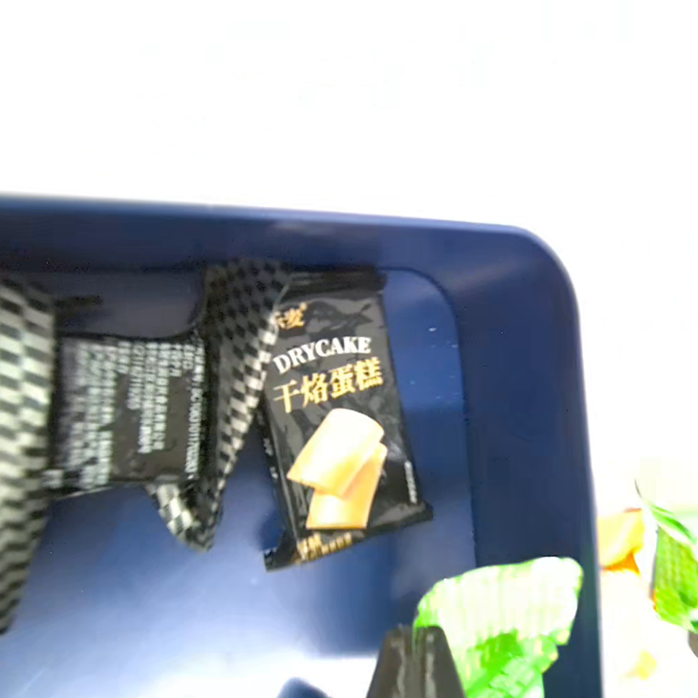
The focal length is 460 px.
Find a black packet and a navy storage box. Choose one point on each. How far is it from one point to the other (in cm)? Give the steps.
Black packet: pixel (329, 369), depth ≈ 12.2 cm
Navy storage box: pixel (144, 686), depth ≈ 11.8 cm
Difference across the image ≈ 9.1 cm
Depth difference = 12.2 - 11.8 = 0.4 cm
Distance = √(difference across the image² + depth difference²) = √(9.1² + 0.4²) = 9.1 cm
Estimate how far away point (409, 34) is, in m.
0.150
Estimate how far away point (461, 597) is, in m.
0.106
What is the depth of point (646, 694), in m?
0.229
